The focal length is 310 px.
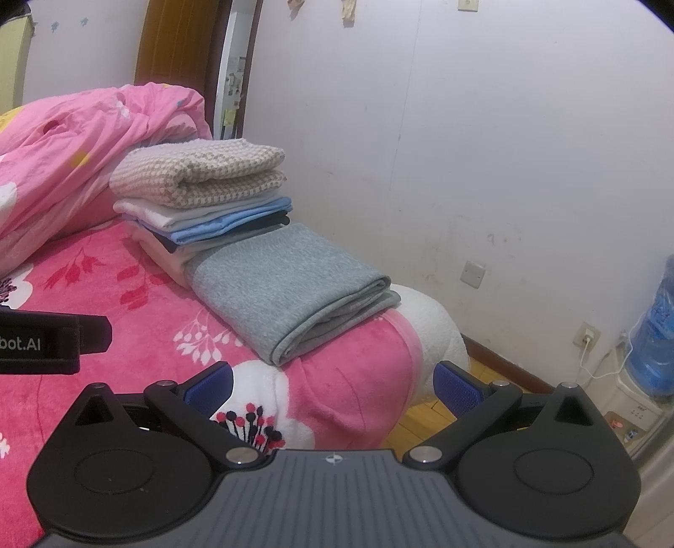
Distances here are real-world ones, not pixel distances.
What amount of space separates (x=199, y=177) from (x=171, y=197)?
5.6 centimetres

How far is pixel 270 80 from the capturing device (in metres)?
1.689

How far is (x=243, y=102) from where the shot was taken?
193.7cm

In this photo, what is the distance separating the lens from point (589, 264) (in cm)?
81.6

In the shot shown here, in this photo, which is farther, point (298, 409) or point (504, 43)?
point (504, 43)

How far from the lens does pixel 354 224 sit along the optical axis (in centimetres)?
150.1

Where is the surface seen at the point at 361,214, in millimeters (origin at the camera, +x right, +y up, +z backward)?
(130, 345, -1460)

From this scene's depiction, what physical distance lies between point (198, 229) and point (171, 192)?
0.232 feet

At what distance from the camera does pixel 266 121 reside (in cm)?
179.9

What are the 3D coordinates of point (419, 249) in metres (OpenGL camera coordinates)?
(0.364, 0.160, -1.290)

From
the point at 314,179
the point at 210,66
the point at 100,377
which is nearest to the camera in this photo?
the point at 100,377

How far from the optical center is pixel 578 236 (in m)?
0.827

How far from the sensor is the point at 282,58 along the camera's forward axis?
1571mm

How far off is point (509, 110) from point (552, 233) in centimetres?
47.0

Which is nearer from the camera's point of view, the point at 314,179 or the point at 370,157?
the point at 370,157

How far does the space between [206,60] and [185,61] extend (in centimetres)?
29.3

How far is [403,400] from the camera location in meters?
0.429

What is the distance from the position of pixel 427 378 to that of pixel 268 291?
0.277 m

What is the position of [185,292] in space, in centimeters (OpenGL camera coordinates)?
(-23.6, -0.8, -46.0)

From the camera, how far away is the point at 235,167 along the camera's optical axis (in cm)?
44.5

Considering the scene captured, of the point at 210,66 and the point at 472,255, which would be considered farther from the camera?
the point at 210,66

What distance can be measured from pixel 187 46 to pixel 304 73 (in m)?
1.498

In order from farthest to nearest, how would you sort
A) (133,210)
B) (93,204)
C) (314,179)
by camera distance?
(314,179), (93,204), (133,210)
